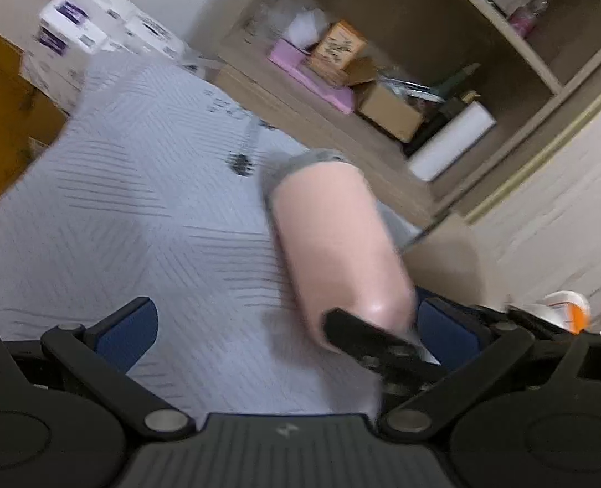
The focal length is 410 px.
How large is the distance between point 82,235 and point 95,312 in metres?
0.040

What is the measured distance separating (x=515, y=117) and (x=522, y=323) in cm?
55.0

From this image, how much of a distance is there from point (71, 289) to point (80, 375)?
10.4cm

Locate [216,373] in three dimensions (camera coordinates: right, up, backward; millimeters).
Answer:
(-38, -61, -183)

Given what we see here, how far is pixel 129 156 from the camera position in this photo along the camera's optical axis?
22.4 cm

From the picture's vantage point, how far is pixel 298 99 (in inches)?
25.29

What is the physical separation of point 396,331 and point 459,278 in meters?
0.082

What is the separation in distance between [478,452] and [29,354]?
0.094m

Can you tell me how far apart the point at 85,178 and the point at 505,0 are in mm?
873

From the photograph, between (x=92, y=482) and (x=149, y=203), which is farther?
(x=149, y=203)

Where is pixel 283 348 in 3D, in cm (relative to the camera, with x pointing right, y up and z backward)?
(-0.9, -5.6, -21.7)

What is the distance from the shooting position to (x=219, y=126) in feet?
0.964

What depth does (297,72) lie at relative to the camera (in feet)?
2.194

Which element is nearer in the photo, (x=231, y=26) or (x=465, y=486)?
(x=465, y=486)

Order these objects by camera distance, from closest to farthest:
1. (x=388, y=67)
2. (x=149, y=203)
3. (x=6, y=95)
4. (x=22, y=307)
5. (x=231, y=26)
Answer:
(x=22, y=307) < (x=149, y=203) < (x=231, y=26) < (x=388, y=67) < (x=6, y=95)

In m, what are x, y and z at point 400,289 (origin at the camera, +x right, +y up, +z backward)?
(0.055, -0.025, -0.222)

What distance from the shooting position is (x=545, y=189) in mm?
597

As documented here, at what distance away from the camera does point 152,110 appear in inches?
10.18

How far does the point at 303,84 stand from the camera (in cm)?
67.4

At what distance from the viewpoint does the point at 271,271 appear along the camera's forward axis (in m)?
0.243

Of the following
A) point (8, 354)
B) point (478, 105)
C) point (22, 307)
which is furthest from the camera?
point (478, 105)

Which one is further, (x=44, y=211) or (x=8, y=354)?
(x=44, y=211)

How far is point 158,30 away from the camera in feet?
2.381
